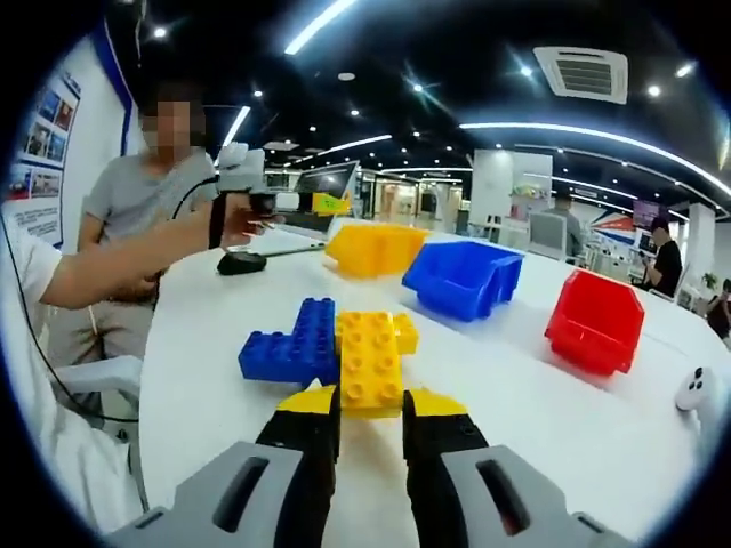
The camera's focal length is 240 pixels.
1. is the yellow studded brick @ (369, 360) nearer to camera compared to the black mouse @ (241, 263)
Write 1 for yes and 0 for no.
1
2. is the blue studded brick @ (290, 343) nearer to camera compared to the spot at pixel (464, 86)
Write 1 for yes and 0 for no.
1
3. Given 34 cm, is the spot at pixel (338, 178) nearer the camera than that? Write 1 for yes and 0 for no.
0
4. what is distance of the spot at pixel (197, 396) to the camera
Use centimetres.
13.0 cm
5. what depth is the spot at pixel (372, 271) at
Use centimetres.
42.8 cm
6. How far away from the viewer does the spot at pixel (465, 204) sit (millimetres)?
4794 mm
